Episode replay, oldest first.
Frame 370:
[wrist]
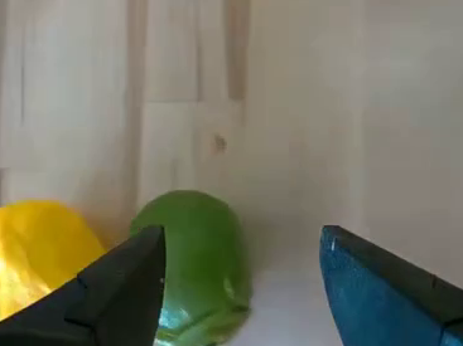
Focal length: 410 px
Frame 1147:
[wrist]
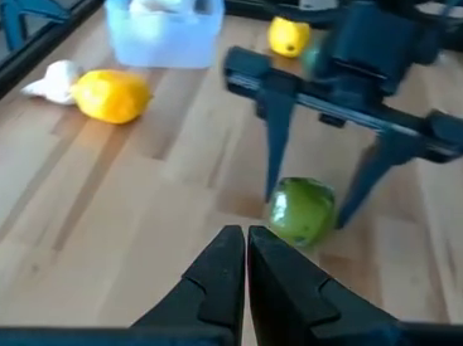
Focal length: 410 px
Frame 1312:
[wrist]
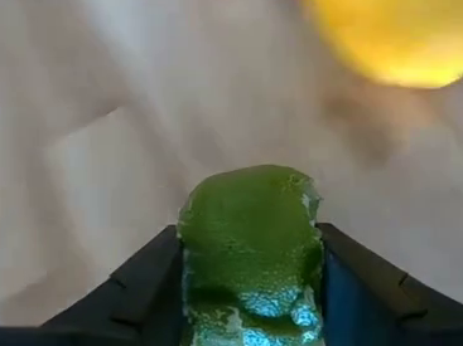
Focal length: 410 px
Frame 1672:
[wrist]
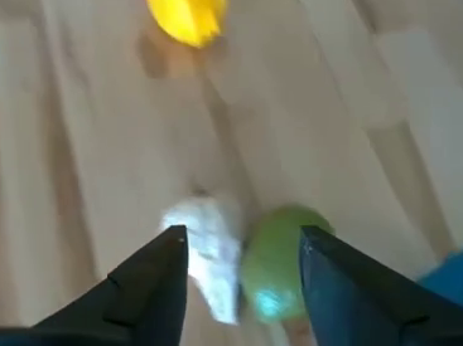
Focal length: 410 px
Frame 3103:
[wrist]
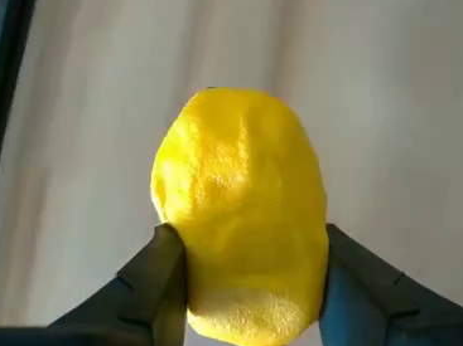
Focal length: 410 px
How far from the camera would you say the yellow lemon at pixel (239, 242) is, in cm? 8.6 centimeters
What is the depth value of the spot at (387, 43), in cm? 18.2 centimeters
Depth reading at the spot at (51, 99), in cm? 20.1 centimeters
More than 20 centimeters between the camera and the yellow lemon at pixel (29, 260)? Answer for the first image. Nope
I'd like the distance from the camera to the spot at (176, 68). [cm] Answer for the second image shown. 47.1 centimeters
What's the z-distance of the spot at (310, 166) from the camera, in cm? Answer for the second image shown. 37.1 centimeters
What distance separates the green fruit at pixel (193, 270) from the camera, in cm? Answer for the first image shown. 12.1 centimeters
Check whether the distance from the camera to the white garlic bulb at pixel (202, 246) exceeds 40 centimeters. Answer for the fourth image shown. Nope
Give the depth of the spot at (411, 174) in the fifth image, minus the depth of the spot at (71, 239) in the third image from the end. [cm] 2.9 centimeters
